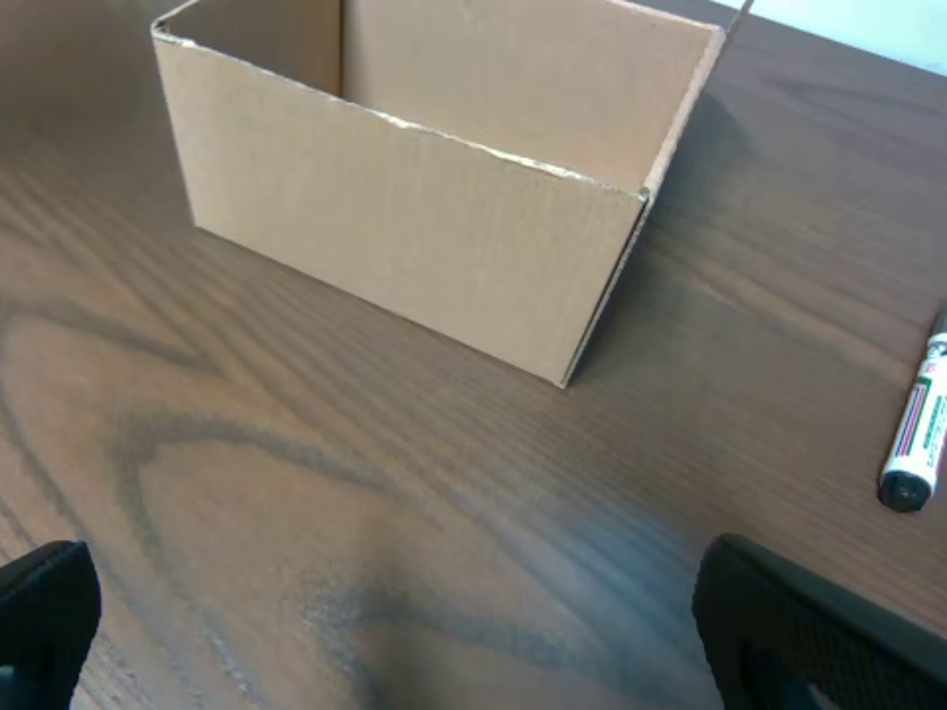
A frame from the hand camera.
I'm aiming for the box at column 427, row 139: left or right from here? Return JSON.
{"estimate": "right"}
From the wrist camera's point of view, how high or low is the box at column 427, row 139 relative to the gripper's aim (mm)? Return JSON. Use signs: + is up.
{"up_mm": 47}
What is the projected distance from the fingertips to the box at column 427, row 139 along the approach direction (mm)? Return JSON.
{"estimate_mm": 158}
